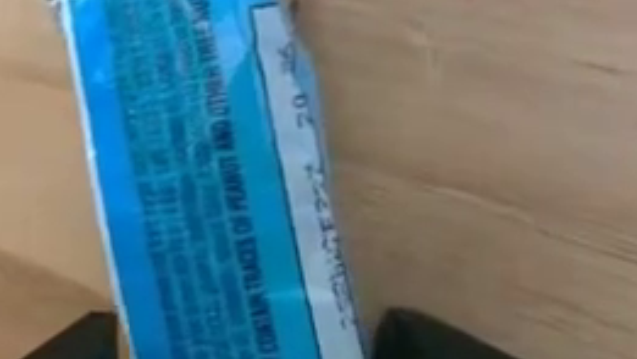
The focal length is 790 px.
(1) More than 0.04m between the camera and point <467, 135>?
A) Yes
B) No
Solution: A)
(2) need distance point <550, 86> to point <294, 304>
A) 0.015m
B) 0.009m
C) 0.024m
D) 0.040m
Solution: D)
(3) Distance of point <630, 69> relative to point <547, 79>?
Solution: 0.009m.
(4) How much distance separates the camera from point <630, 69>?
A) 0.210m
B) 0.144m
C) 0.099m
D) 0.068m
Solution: C)
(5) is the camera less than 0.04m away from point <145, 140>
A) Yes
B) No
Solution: B)
